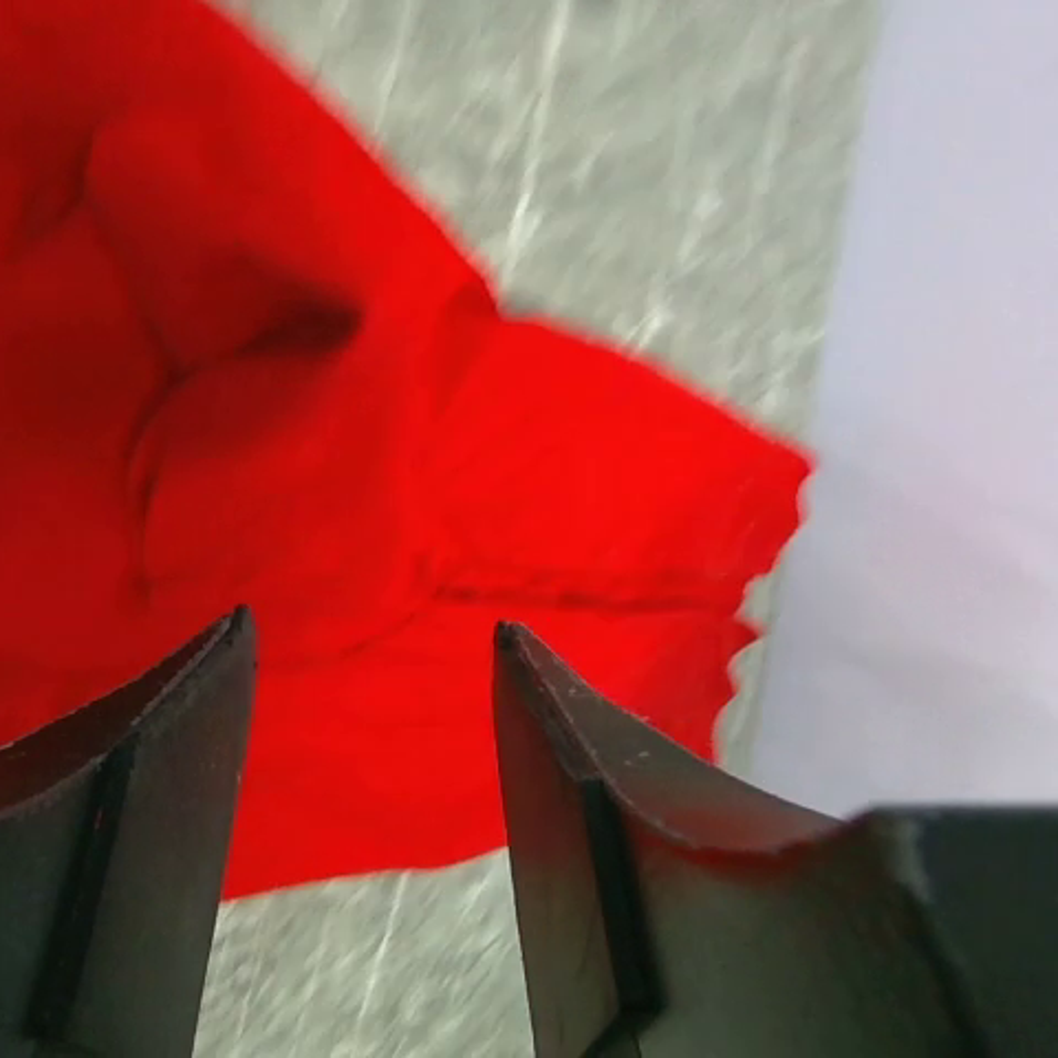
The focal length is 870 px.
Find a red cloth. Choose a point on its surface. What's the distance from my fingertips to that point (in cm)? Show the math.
Where the fingertips would meet: pixel (372, 637), depth ≈ 14.9 cm
Red cloth: pixel (221, 380), depth ≈ 21.8 cm
Forward = object depth - fingertip depth = 21.8 - 14.9 = 6.9 cm
Right of the fingertips ≈ -4.1 cm
Down from the fingertips ≈ -5.7 cm
Straight-line distance = √(forward² + right² + down²) = √(6.9² + (-4.1)² + (-5.7)²) = 9.8 cm
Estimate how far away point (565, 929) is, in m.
0.082
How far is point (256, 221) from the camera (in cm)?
21.1
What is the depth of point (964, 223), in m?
0.547
